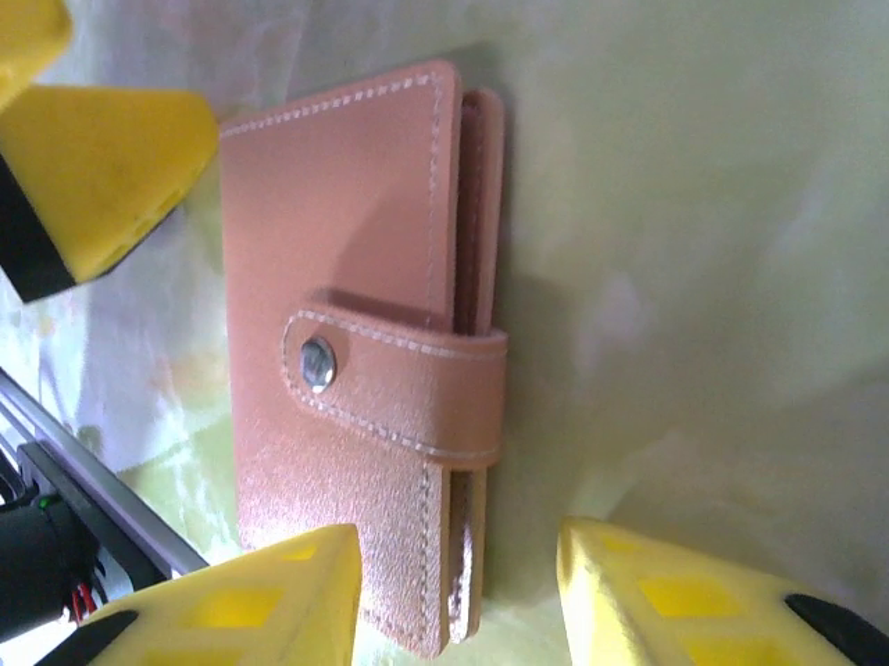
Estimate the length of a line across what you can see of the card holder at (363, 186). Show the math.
Physical span ≈ 10.8 cm
Opposite edges: (361, 80), (368, 620)
Span in pixels = sqrt((368 - 361)^2 + (620 - 80)^2) = 540 px
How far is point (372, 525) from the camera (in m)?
0.107
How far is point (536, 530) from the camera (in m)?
0.100
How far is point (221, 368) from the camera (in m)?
0.174
